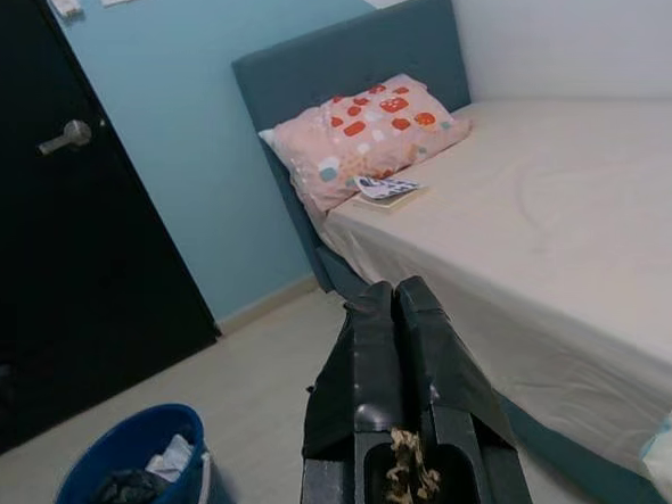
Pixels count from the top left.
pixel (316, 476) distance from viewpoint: 6.4 centimetres
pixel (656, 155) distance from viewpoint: 90.5 centimetres
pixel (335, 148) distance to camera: 136.7 centimetres
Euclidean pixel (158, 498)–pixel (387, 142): 104.5 centimetres
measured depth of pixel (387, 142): 137.5 centimetres
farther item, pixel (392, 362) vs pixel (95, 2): pixel (95, 2)
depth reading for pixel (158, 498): 82.1 centimetres
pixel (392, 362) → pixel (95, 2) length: 148.5 centimetres
